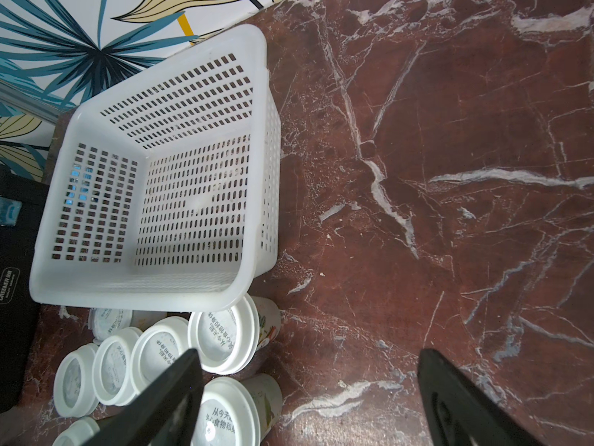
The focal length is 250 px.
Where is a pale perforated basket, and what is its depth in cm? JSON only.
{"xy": [157, 234], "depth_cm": 39.1}
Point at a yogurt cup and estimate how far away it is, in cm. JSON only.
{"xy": [229, 333], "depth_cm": 23.3}
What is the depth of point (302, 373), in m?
0.264
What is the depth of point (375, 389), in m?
0.234
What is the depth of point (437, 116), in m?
0.266
